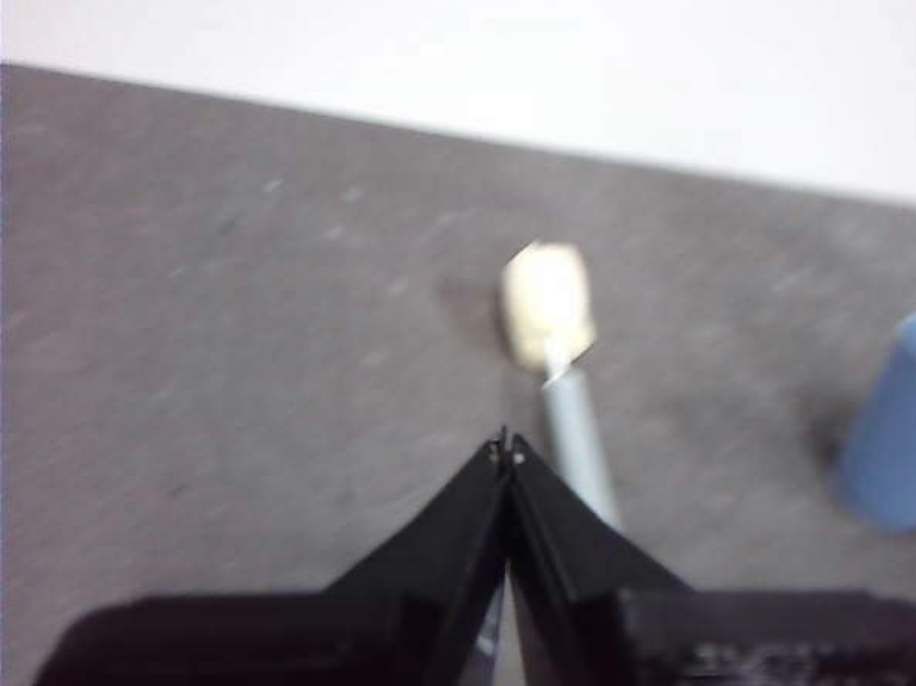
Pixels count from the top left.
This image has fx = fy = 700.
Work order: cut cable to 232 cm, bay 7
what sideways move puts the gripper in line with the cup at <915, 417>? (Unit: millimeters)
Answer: right by 225
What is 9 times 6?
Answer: 54
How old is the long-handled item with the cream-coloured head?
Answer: The photo doesn't show how old it is, so I can't tell.
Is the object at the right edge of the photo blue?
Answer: Yes, the object at the right edge is blue.
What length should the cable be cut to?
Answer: 232 cm
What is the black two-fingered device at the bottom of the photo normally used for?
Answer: Gripping and picking up objects
